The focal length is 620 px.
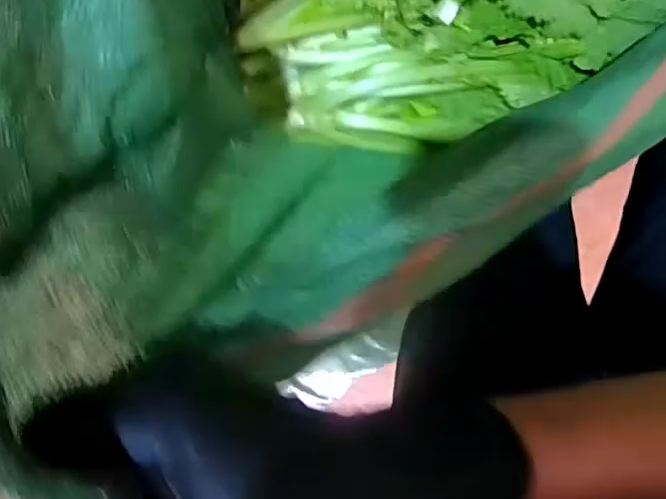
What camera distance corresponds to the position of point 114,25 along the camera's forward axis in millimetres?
224

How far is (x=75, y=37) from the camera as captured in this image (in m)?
0.216

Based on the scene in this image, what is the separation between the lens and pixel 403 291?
0.986 feet

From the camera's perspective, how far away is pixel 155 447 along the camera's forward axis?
0.508ft

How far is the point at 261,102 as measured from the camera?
499 mm

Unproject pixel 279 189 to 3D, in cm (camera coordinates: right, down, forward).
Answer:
(-3.7, -4.1, 42.4)

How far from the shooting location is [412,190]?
0.278 metres

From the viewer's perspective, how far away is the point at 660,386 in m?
0.213

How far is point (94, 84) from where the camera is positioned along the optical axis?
0.741 ft

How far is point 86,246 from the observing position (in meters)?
0.231
